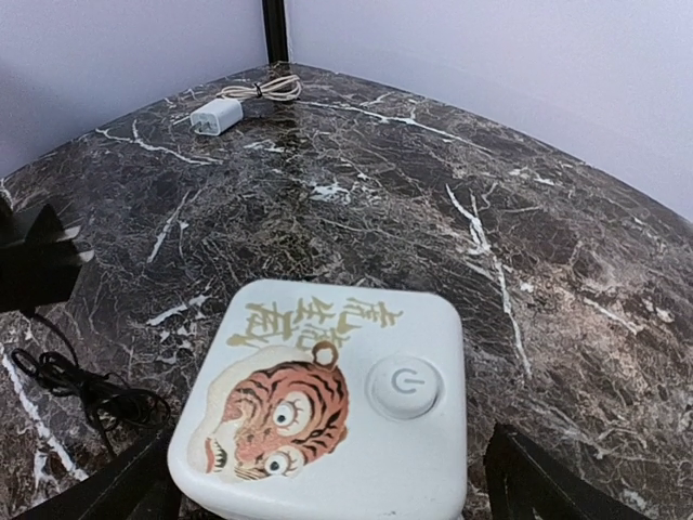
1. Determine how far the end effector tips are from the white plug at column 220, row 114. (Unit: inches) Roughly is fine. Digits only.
14
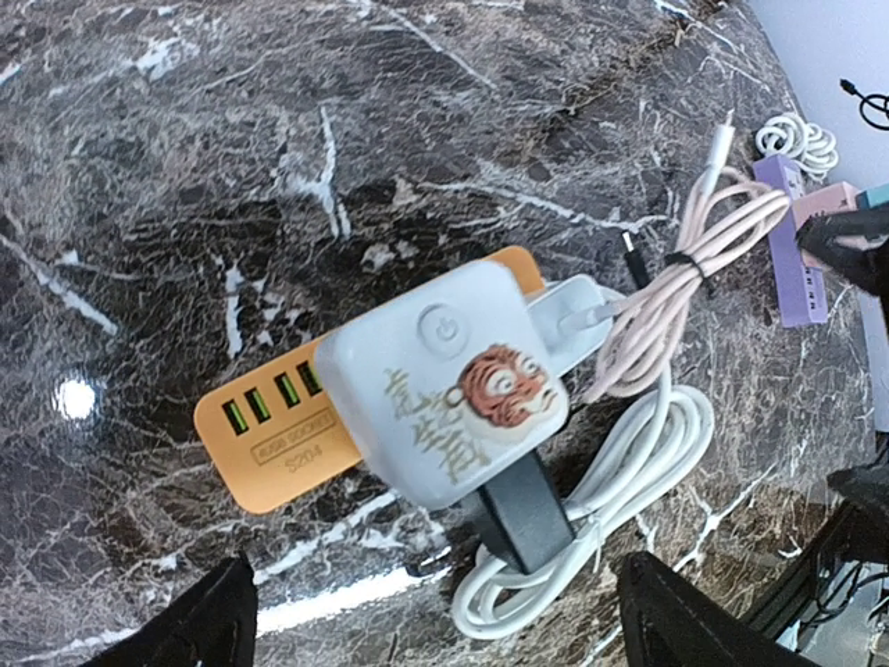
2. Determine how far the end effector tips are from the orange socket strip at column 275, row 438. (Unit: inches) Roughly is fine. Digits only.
4
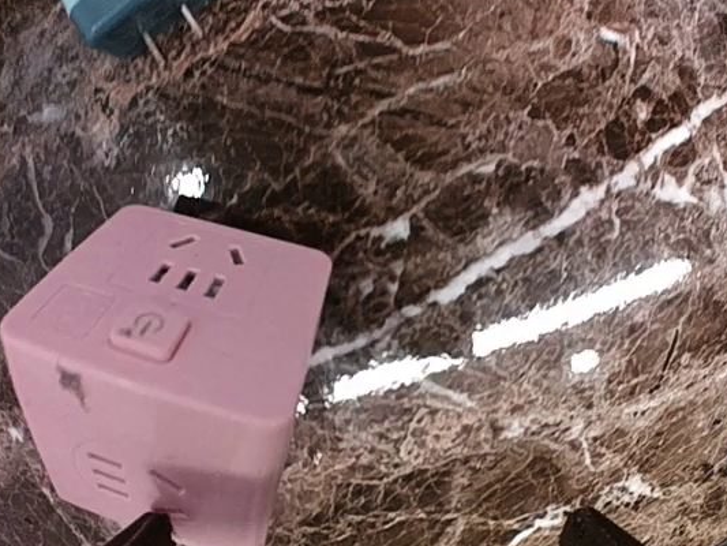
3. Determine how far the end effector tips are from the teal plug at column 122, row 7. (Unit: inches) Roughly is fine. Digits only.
6
